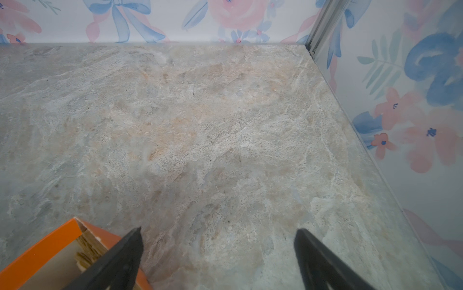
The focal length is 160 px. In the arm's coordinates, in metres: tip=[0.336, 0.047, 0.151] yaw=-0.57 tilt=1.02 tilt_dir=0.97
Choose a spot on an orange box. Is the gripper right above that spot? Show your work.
Orange box: at (45, 268)
Going straight down, the gripper lands at: (211, 246)
Gap right in the picture ≈ -0.118 m
Gap up in the picture ≈ -0.016 m
Picture right, in the arm's axes = (cos(yaw), sin(yaw)) = (cos(-0.57), sin(-0.57)) = (0.842, -0.540)
Picture up, in the arm's axes = (-sin(yaw), cos(yaw)) = (0.540, 0.842)
Move = gap right * picture right + gap up * picture up = -0.118 * (0.842, -0.540) + (-0.016) * (0.540, 0.842) = (-0.108, 0.050) m
Target = tip + move = (0.336, 0.047) + (-0.108, 0.050) = (0.228, 0.097) m
Length of the move = sqrt((-0.108)^2 + 0.050^2) = 0.119 m
Lined up (within 0.02 m)? 0.119 >= 0.02, so no
